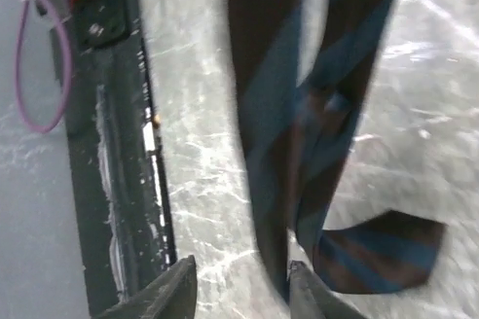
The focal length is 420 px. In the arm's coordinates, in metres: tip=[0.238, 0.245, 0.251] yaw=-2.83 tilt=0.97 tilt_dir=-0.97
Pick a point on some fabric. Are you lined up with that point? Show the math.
Fabric: pixel (372, 258)
Going straight down, the gripper lands at: (355, 249)
Error right in the image: about 0.015 m
Error up in the image: about -0.007 m
Image right, in the arm's axes = (cos(yaw), sin(yaw)) = (cos(-2.83), sin(-2.83)) = (-0.952, -0.307)
Image up, in the arm's axes = (-sin(yaw), cos(yaw)) = (0.307, -0.952)
Move = error right * image right + error up * image up = 0.015 * (-0.952, -0.307) + (-0.007) * (0.307, -0.952) = (-0.016, 0.002) m
Goal = tip + move = (0.238, 0.245) + (-0.016, 0.002) = (0.222, 0.247) m
Length of the move = sqrt((-0.016)^2 + 0.002^2) = 0.016 m
Lined up (within 0.02 m)? 0.016 < 0.02, so yes
